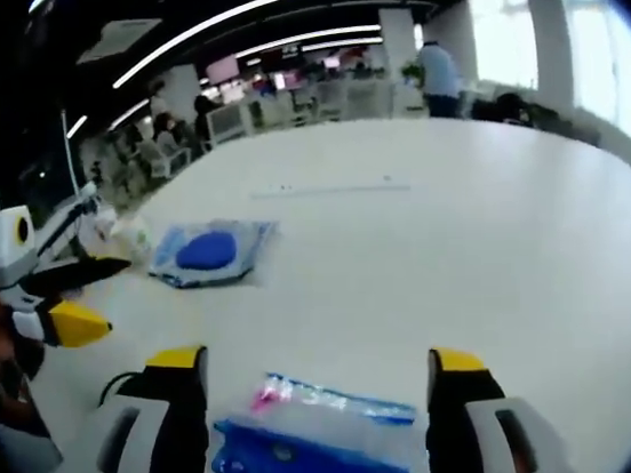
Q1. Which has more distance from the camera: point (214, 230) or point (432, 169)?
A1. point (432, 169)

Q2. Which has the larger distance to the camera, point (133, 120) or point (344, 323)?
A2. point (133, 120)

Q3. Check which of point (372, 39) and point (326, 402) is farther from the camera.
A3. point (372, 39)

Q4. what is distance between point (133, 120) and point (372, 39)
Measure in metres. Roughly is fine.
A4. 5.33 meters

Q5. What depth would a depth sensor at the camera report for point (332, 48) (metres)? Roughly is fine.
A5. 4.16 meters

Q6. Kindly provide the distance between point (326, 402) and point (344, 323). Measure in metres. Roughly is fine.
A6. 0.08 meters

